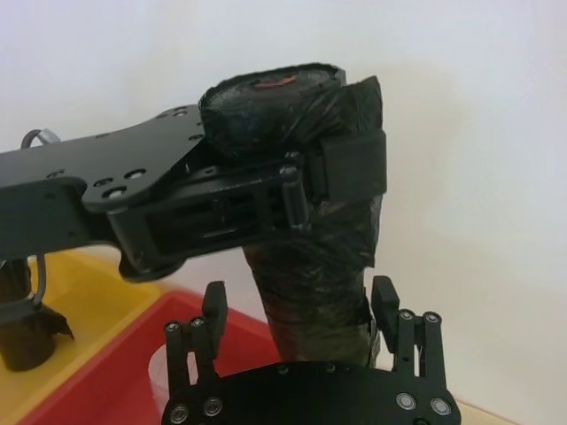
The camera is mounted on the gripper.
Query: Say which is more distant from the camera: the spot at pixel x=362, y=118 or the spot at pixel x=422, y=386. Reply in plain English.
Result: I think the spot at pixel x=362, y=118.
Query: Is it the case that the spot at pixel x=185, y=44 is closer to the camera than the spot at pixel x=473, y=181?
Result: no
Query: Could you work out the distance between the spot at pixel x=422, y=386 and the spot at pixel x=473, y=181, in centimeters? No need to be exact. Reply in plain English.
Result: It's about 17cm.
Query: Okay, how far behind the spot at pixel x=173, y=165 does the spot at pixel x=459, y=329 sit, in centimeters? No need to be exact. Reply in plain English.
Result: That's about 17cm.
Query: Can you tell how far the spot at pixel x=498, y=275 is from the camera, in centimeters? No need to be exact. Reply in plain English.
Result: 24cm, roughly.
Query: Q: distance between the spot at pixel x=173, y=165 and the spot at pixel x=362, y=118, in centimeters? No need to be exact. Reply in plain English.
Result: My estimate is 6cm.
